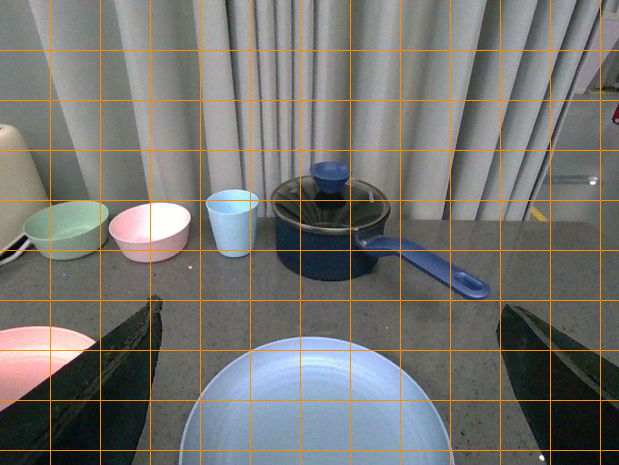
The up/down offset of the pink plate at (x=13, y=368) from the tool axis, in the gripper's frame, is 0.260 meters down.
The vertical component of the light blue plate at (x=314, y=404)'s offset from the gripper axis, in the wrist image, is 0.268 meters down.
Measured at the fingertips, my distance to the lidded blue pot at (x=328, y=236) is 0.416 meters.
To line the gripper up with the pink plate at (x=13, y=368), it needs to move 0.292 meters to the left.
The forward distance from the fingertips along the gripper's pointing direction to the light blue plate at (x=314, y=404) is 0.170 meters.
